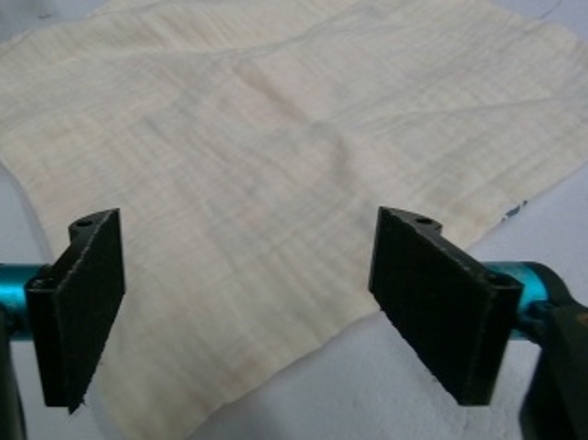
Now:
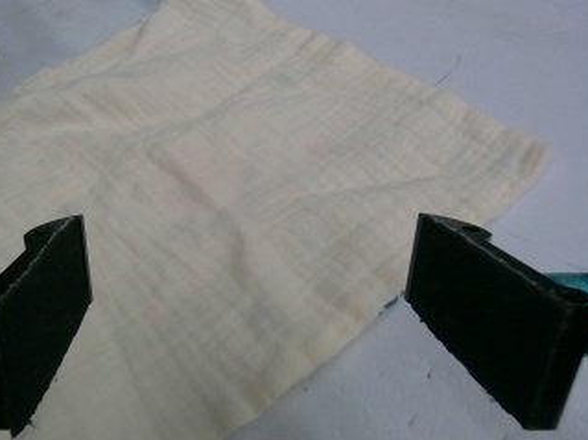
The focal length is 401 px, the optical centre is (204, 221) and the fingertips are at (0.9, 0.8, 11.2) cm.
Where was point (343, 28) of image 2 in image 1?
out of view
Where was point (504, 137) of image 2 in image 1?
out of view
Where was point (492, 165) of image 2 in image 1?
out of view
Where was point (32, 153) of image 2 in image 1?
[107, 71]
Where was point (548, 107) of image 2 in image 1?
out of view
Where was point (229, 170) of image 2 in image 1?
[321, 89]
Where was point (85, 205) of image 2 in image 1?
[168, 116]
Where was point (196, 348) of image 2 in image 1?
[302, 245]
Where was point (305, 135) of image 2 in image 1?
[399, 60]
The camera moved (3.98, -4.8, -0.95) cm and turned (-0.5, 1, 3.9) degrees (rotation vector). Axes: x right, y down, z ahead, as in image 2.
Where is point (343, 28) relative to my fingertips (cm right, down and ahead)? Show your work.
Same point in image 1: out of view, so can't triangulate
Depth by eye ≈ 27.9 cm
Right of the camera ≈ 9.7 cm
Down from the camera ≈ -13.6 cm
Offset = (right, down, depth) − fingertips = (9.7, -13.6, 27.9) − (0.9, 0.8, 11.2) = (8.8, -14.4, 16.7) cm
Between the fingers? no
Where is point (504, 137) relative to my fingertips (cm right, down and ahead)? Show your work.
Same point in image 1: out of view, so can't triangulate
Depth by eye ≈ 20.8 cm
Right of the camera = (x − centre x) × depth / focal length = (504 − 204) × 20.8 / 401 = 15.6 cm
Down from the camera = (y − centre y) × depth / focal length = (137 − 221) × 20.8 / 401 = -4.4 cm
Offset = (right, down, depth) − fingertips = (15.6, -4.4, 20.8) − (0.9, 0.8, 11.2) = (14.7, -5.2, 9.6) cm
Between the fingers? no
